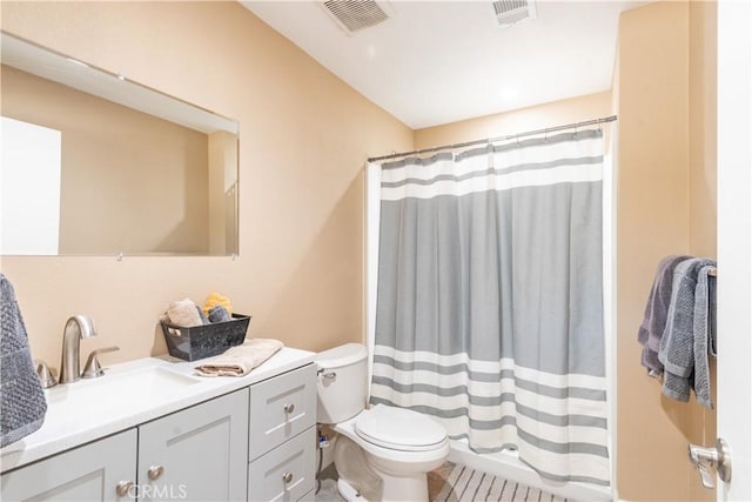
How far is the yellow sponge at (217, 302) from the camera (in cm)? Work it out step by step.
Endpoints: (201, 307), (232, 307)
True span ≈ 12.8 cm
Apparent span = 232 - 201 = 31 px
Focal length ≈ 350 px
Distance from the camera = focal length × true span / apparent span = 350 × 12.8 / 31 = 144.5 cm
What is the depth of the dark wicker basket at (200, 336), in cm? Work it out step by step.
Endpoints: (160, 327), (250, 320)
True span ≈ 34.0 cm
Apparent span = √((250 - 160)² + (327 - 320)²) = 90 px
Distance from the camera = focal length × true span / apparent span = 350 × 34.0 / 90 = 132.2 cm
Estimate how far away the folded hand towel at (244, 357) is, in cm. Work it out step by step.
Endpoints: (204, 376), (280, 341)
True span ≈ 29.7 cm
Apparent span = √((280 - 204)² + (376 - 341)²) = 84 px
Distance from the camera = focal length × true span / apparent span = 350 × 29.7 / 84 = 123.8 cm
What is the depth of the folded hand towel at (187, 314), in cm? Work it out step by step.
Endpoints: (165, 316), (201, 316)
True span ≈ 13.5 cm
Apparent span = 201 - 165 = 36 px
Distance from the camera = focal length × true span / apparent span = 350 × 13.5 / 36 = 131.2 cm
